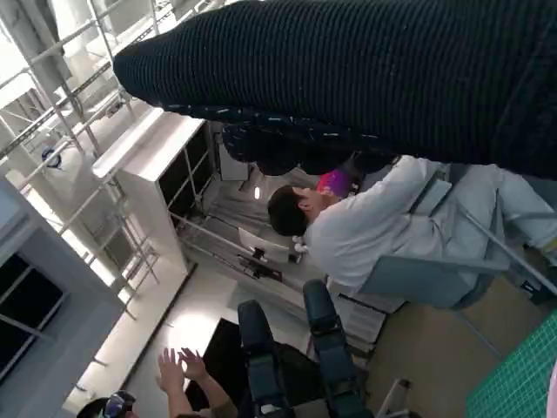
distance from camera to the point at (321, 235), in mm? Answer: 1310 mm.
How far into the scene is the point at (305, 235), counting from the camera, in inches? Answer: 55.7 in.
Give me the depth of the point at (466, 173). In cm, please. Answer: 138.0 cm.
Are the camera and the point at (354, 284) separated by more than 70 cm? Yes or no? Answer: Yes.
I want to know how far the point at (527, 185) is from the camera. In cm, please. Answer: 127.0 cm.
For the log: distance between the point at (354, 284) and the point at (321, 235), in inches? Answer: 9.0 in.
